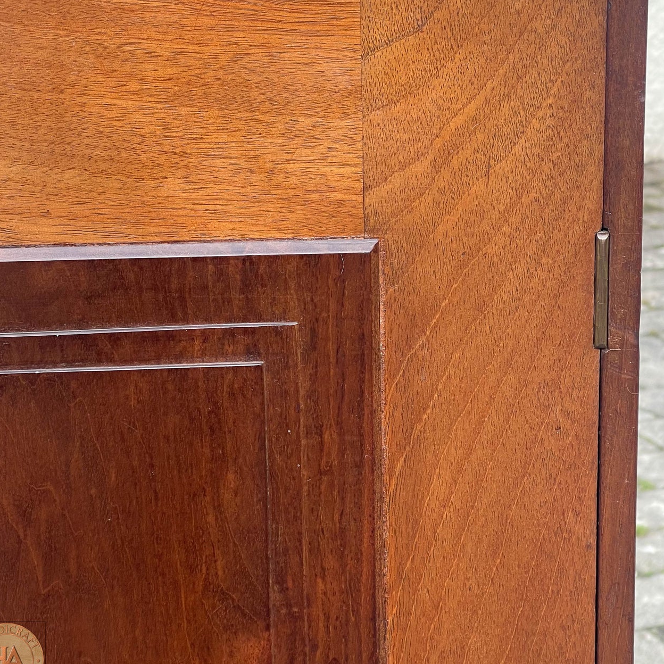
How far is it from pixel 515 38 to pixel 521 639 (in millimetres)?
398

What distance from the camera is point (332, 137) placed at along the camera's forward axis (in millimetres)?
639

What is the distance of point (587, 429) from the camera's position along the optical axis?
691 millimetres

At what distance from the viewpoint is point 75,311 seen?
660mm

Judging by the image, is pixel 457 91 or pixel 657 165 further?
pixel 657 165

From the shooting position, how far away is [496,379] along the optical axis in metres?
0.68

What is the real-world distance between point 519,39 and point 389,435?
0.26 metres

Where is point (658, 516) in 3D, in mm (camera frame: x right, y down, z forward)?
(783, 443, 2485)

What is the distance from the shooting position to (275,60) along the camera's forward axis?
623 millimetres

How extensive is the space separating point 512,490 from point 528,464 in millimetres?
20

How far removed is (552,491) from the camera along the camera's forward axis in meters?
0.69

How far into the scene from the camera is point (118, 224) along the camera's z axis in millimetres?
643

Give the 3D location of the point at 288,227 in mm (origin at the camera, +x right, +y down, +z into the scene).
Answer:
(-27, -65, 651)

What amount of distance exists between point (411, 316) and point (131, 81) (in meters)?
0.23

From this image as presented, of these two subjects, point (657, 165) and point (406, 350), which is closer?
point (406, 350)

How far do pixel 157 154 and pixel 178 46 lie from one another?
0.07 m

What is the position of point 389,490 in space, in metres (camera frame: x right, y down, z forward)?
(0.04, 0.10, 0.69)

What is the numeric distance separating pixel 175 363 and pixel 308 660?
22 cm

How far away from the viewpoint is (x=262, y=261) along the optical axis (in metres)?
0.66

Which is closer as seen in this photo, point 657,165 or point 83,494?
point 83,494

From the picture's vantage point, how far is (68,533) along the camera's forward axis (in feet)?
2.24
